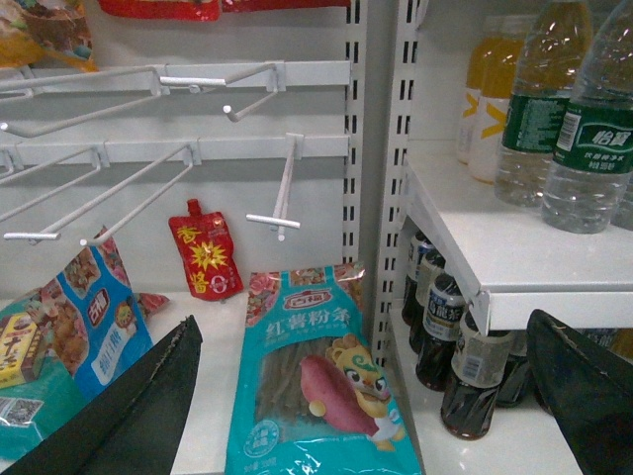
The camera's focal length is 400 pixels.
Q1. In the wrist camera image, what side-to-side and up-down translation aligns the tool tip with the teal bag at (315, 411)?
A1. 0.018 meters to the left, 0.309 meters down

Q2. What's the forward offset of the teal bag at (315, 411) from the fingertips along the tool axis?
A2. 0.209 meters

